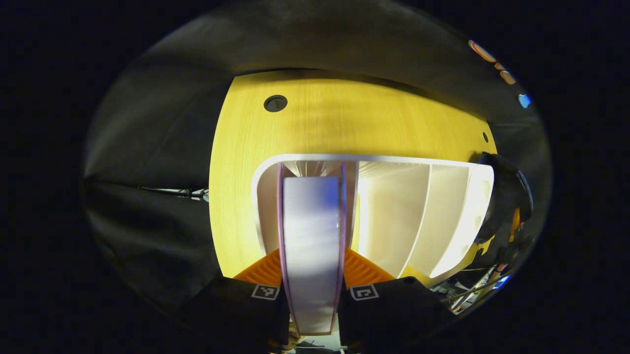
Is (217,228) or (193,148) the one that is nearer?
(217,228)

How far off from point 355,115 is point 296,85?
0.170m

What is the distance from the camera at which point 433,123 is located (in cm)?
35.2

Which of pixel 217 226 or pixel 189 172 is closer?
pixel 217 226

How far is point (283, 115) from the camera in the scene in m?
0.323

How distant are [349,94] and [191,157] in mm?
501

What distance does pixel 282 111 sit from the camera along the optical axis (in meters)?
0.324

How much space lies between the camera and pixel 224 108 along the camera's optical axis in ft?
1.013

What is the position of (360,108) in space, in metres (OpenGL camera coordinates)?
(0.111, 0.196, -0.336)

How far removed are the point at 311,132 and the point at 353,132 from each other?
9.5cm

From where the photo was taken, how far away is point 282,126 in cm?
31.9

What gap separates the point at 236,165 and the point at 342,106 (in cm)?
28.4

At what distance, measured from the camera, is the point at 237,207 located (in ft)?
0.973

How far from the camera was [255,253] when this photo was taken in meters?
0.297

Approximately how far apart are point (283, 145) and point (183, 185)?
0.422 meters

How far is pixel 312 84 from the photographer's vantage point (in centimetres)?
32.9

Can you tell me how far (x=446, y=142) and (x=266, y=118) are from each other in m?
0.527

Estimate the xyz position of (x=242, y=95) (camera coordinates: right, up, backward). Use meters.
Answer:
(-0.185, 0.243, -0.318)

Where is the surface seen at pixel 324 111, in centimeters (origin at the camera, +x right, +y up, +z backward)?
(2.2, 17.7, -33.0)

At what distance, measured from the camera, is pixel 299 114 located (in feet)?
1.067

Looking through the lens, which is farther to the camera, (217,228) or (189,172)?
(189,172)
